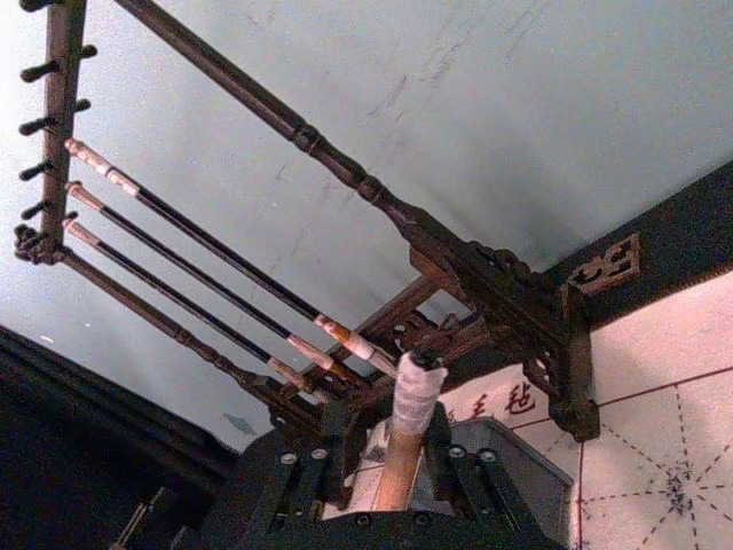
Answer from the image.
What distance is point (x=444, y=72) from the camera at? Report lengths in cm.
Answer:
~28.9cm.
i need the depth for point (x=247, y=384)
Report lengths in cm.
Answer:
~40.6cm.
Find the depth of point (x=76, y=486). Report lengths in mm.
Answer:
~868mm.
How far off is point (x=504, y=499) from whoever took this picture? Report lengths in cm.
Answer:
~12.1cm.
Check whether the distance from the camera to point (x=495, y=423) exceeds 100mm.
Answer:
Yes.
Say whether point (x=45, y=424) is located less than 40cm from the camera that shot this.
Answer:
No.
